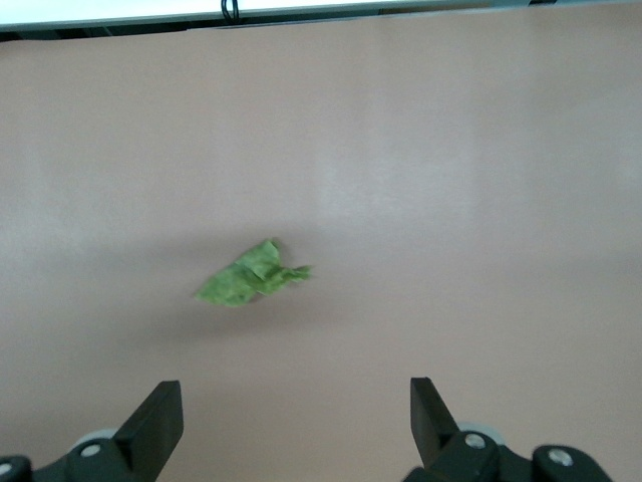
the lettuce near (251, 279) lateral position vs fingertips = 0.077 metres to the left
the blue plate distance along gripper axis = can't see any blue plate
